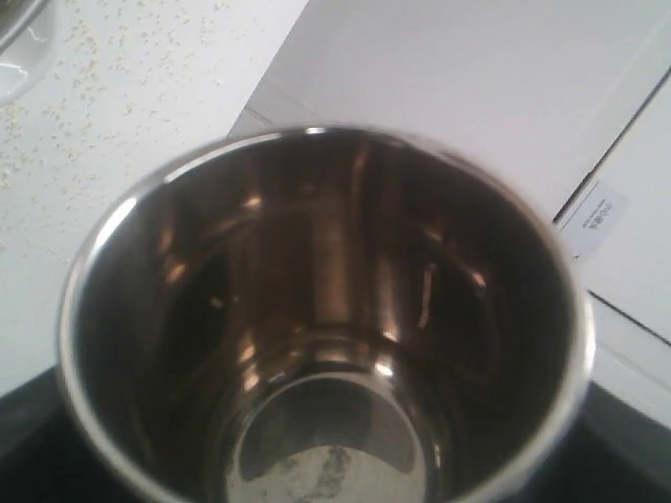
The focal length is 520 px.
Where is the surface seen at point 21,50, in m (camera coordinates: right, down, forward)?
(-0.138, -0.080, 0.231)

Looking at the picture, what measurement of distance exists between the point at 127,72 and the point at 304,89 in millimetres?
573

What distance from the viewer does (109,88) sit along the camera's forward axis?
12.11 inches

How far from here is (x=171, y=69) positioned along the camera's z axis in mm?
353

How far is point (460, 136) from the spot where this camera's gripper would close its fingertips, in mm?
727

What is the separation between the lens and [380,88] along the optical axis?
2.723ft

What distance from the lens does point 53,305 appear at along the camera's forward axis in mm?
379

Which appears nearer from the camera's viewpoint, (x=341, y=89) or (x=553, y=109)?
(x=553, y=109)

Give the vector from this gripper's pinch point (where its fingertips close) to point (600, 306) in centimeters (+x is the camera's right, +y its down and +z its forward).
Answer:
(38.2, 7.5, 63.2)

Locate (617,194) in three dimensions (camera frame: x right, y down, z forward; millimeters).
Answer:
(403, -53, 744)

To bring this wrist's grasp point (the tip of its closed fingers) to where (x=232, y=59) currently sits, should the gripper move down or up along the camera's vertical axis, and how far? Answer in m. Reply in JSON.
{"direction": "up", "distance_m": 0.172}

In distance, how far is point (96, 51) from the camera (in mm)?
283

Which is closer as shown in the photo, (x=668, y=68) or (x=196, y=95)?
(x=196, y=95)

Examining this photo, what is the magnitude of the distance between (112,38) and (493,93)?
2.036 ft

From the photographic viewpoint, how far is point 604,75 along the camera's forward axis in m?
0.742

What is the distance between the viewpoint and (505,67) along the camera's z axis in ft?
2.546

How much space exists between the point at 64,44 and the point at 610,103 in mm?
718

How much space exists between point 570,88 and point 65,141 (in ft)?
2.265

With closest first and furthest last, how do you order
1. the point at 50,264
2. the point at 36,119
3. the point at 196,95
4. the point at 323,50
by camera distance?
the point at 36,119 < the point at 50,264 < the point at 196,95 < the point at 323,50

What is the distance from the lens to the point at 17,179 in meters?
0.283

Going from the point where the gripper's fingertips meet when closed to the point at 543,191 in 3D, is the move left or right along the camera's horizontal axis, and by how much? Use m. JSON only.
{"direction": "right", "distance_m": 0.308}

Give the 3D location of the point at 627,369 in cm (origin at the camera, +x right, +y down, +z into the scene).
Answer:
(42.0, 19.8, 74.7)

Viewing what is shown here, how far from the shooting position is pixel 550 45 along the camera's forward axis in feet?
2.490

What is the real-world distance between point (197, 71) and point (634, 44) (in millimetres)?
642

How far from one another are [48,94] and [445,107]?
2.079 ft

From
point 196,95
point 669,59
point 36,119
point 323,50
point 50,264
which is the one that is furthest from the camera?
point 323,50

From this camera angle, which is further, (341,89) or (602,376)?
(341,89)
